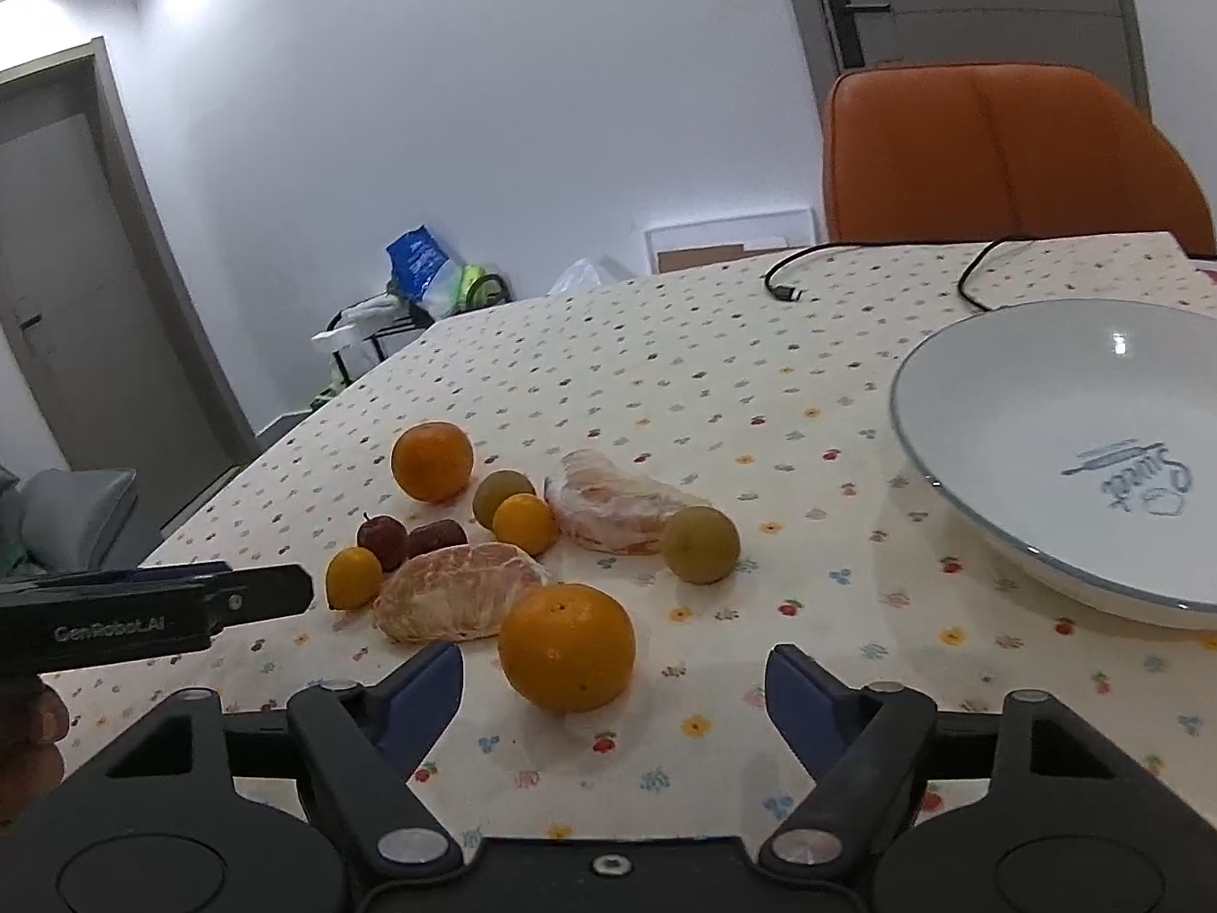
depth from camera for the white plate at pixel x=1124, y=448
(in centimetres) 21.2cm.
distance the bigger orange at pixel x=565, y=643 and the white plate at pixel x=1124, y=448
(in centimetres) I'd say 22.8cm.
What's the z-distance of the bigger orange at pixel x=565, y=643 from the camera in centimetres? Approximately 18.3cm.
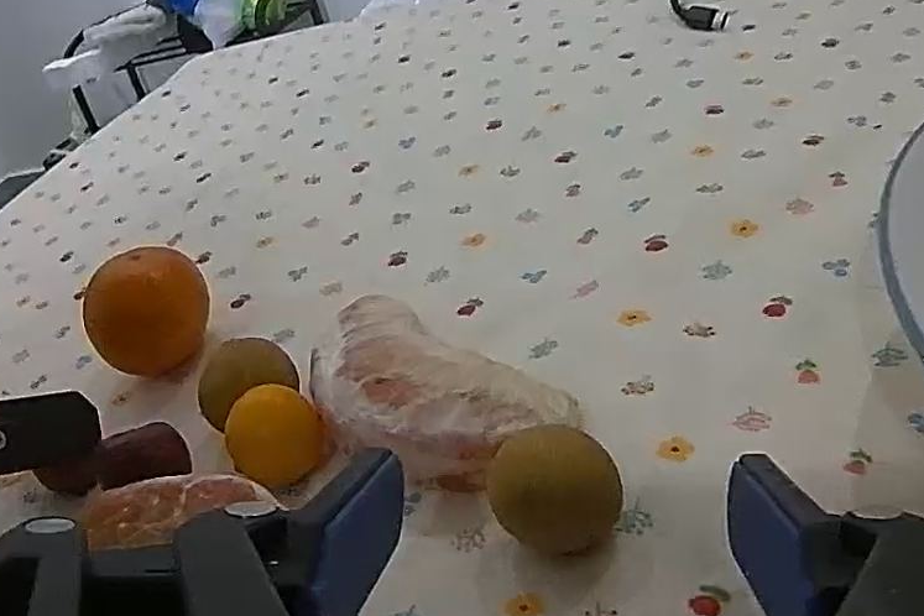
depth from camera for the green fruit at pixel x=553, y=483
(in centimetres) 17.4cm.
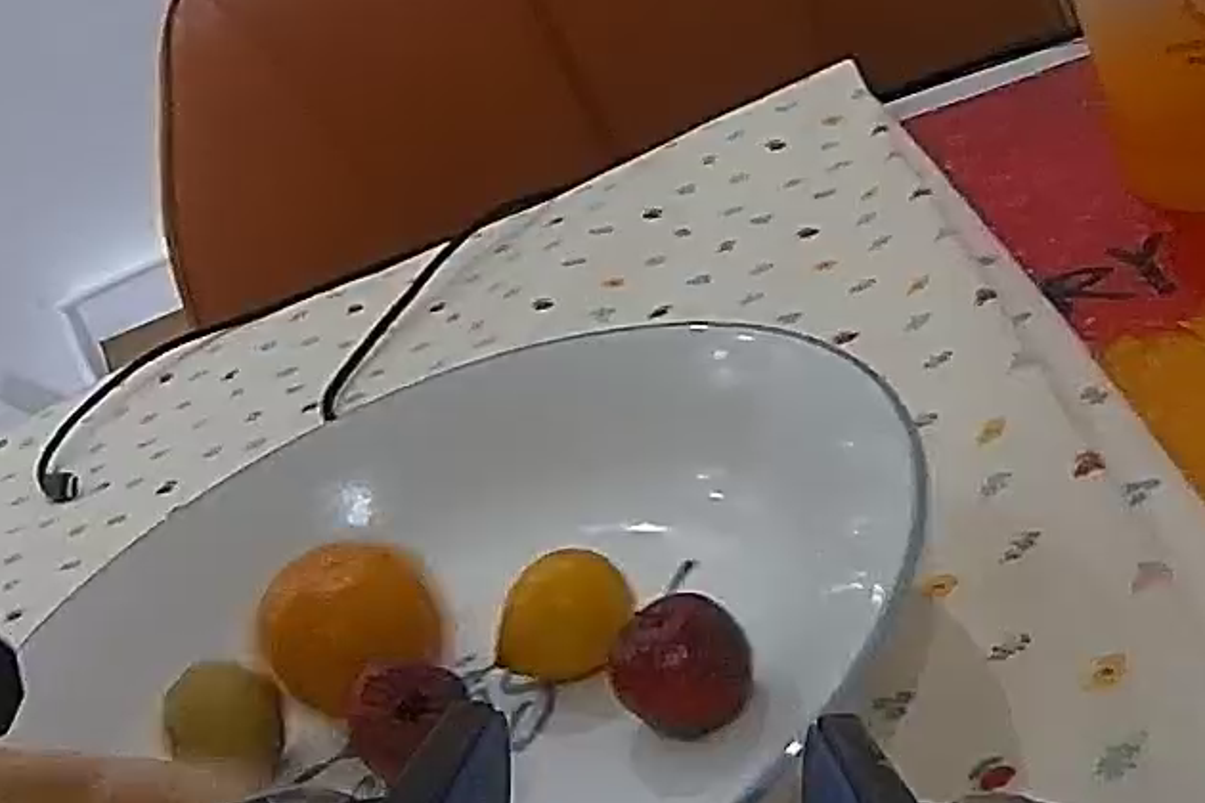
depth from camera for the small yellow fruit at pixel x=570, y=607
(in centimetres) 26.8cm.
